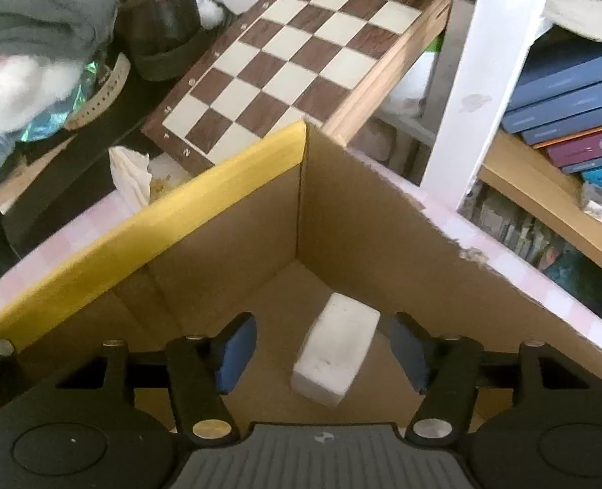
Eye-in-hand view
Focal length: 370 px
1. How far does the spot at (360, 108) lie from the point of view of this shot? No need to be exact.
252 millimetres.
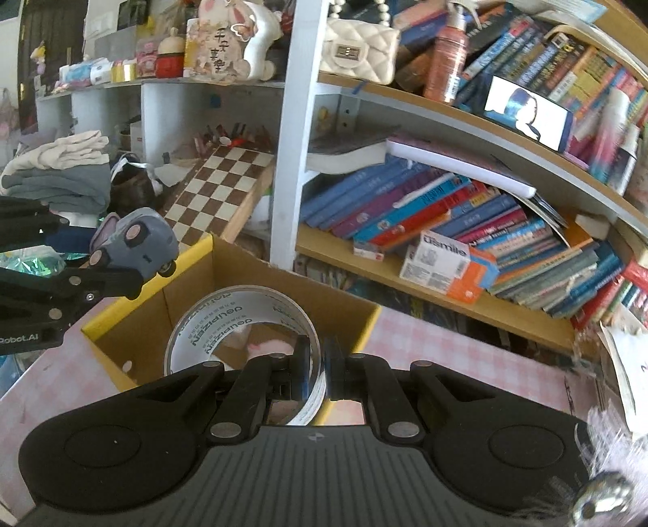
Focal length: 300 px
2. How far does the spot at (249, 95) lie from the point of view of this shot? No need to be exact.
682 millimetres.
